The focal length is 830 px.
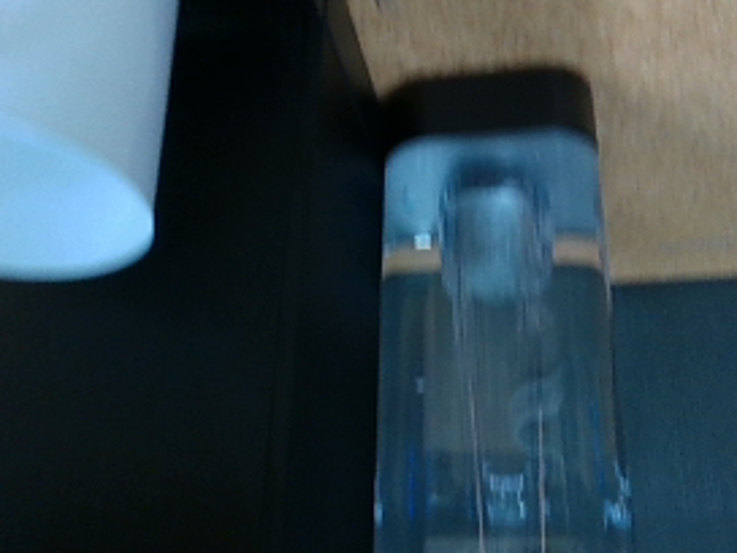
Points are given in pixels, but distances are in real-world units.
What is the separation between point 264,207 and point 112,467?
74mm

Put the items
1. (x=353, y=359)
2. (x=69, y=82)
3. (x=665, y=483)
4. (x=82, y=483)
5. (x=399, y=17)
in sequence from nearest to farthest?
(x=69, y=82) → (x=82, y=483) → (x=353, y=359) → (x=399, y=17) → (x=665, y=483)

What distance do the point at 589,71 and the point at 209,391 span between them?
18.6 centimetres

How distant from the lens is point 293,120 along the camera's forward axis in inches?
8.98

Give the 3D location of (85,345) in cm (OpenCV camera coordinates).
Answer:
(-7.0, 1.7, 20.7)

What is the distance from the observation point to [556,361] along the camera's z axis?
271 millimetres

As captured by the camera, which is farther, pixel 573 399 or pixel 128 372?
pixel 573 399

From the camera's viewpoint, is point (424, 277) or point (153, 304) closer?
point (153, 304)

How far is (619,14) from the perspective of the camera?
27.2cm

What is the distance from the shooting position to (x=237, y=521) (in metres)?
0.181

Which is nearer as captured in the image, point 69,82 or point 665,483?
point 69,82

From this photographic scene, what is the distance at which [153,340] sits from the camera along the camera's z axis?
0.205 m

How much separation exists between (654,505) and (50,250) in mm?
339

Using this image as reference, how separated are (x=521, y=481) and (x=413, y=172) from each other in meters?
0.113

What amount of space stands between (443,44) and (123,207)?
146 millimetres

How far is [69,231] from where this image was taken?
199 millimetres

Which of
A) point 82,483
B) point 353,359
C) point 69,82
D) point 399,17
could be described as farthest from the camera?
point 399,17

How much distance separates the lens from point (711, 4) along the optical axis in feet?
0.873

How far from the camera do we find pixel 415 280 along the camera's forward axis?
291 mm

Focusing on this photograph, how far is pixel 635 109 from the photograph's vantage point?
1.052 feet

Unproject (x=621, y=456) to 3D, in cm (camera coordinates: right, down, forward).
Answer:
(8.1, 5.7, 26.5)

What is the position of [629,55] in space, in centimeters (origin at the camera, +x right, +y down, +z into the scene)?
(9.2, -7.7, 29.1)

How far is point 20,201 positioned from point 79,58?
0.055 metres
